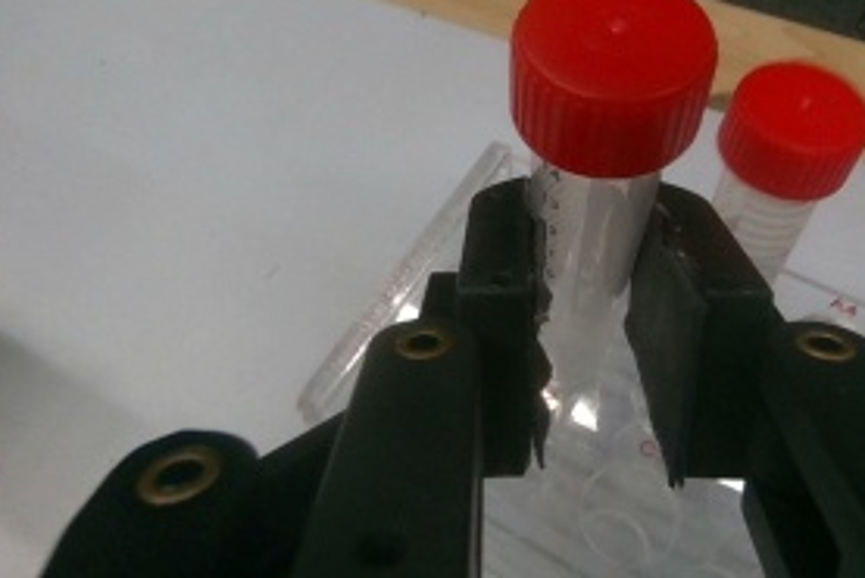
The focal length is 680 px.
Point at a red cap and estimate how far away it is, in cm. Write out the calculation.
Location: (613, 57)
Endpoints: (513, 74), (713, 74)
Span in pixels = 713 - 513 = 200 px
True span ≈ 1.6 cm
Distance = focal length · true span / span in pixels = 680 · 1.6 / 200 = 5.4 cm
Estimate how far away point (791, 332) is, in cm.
7.3
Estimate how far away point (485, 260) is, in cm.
8.0
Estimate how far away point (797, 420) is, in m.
0.062
